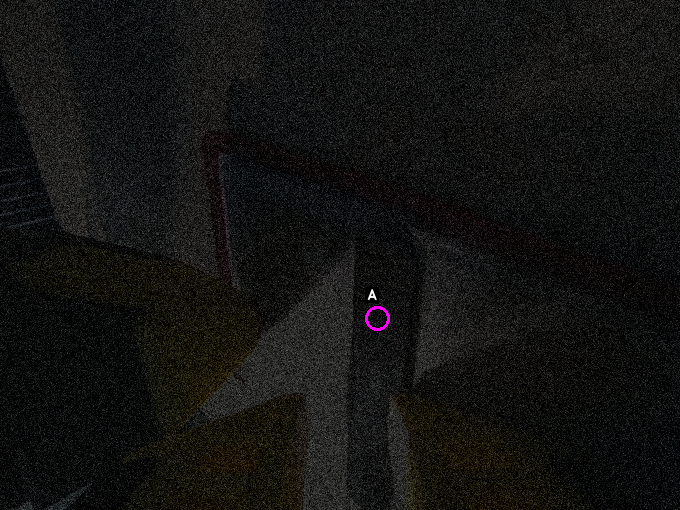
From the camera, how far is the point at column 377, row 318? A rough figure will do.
89 millimeters
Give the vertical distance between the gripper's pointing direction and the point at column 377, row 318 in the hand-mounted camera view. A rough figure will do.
Up: 21 millimeters
